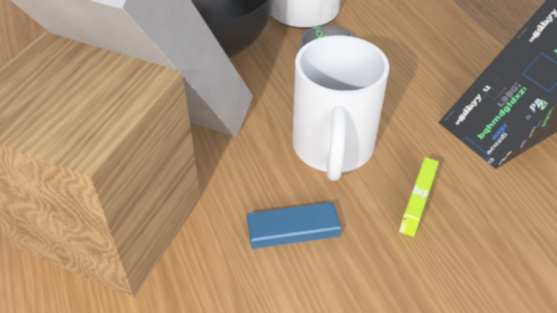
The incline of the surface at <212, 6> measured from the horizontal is 49°.
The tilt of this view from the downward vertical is 43°.
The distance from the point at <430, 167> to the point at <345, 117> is 8.3 centimetres.
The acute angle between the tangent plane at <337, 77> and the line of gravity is 0°.
